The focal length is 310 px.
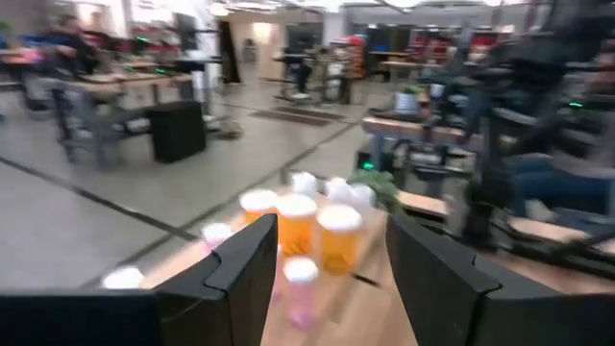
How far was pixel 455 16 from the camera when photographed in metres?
4.27

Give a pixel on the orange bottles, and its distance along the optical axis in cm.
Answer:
(340,243), 34.4 cm

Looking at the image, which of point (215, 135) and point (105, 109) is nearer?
point (105, 109)

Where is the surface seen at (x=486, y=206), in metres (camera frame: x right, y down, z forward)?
(0.358, 0.061, 0.625)

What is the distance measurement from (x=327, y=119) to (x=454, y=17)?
2249 millimetres

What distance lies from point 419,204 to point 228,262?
31.22 inches

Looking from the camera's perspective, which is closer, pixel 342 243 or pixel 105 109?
pixel 342 243

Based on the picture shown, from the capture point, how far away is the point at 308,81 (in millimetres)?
5077

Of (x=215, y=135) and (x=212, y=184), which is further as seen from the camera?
(x=215, y=135)

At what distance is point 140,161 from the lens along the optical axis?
324.1 centimetres

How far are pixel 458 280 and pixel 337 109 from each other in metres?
5.20

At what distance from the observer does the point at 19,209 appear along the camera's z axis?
2.29 meters

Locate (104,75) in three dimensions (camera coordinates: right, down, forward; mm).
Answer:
(-1999, -977, 2999)

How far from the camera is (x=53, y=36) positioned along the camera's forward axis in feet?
9.60

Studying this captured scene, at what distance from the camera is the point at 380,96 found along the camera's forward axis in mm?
5129

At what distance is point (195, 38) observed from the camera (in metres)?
3.75

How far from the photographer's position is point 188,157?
3.36 metres

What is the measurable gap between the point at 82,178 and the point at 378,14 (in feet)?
14.39
